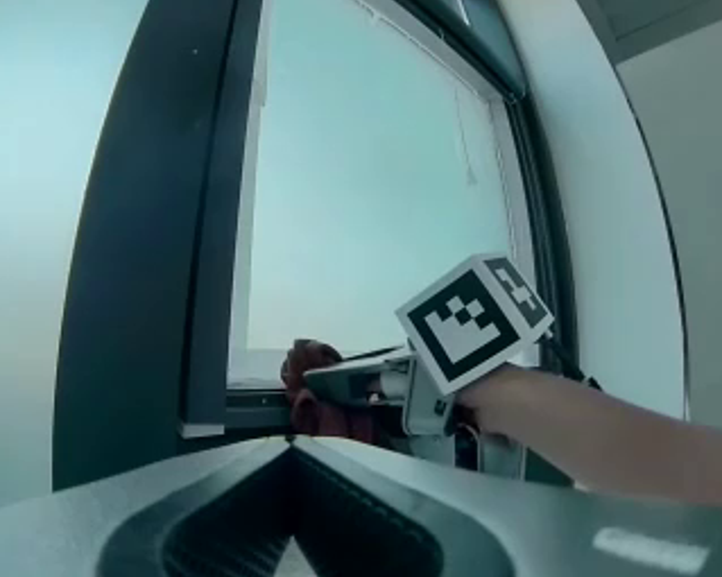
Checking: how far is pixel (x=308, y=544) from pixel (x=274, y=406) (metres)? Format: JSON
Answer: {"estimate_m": 0.203}
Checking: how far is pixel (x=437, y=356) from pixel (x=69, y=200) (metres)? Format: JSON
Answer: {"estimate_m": 0.330}
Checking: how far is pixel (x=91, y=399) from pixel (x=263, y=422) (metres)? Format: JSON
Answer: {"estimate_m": 0.140}
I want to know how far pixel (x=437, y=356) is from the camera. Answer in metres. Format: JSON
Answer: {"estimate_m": 0.217}
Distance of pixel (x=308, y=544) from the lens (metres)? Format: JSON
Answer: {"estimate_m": 0.098}
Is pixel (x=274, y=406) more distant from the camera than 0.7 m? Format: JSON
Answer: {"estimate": false}
